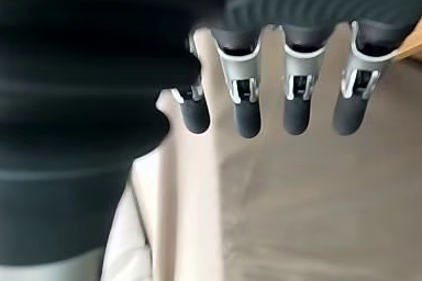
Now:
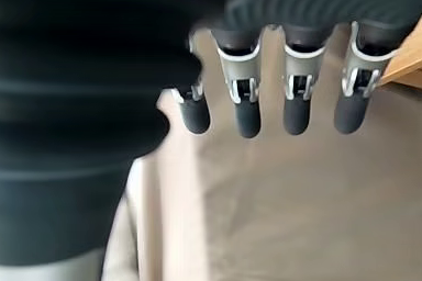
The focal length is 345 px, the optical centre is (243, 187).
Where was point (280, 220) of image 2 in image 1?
[291, 192]
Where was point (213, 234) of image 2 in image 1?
[226, 203]
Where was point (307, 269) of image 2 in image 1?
[315, 240]
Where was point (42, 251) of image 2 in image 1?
on the gripper
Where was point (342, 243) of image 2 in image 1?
[350, 217]
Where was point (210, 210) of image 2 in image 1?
[224, 179]
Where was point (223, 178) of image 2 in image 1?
[237, 149]
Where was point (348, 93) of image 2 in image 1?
on the gripper
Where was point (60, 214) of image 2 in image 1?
on the gripper
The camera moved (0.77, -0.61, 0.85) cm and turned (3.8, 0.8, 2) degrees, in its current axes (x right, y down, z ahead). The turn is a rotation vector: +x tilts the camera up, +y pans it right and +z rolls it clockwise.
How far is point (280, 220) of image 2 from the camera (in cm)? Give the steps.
Match in image 1: (291, 192)
Lens distortion: small
With the camera's turn undone = (291, 192) rotated by (-3.8, -0.8, -2) degrees = (287, 213)
Disparity in x = 287 - 280 = 7 px, too small to triangulate
Depth ≈ 34.7 cm
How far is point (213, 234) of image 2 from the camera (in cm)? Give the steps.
Match in image 1: (226, 203)
Lens distortion: small
With the camera's turn undone = (226, 203) rotated by (-3.8, -0.8, -2) degrees = (222, 227)
Disparity in x = 222 - 213 = 9 px, too small to triangulate
Depth ≈ 32.9 cm
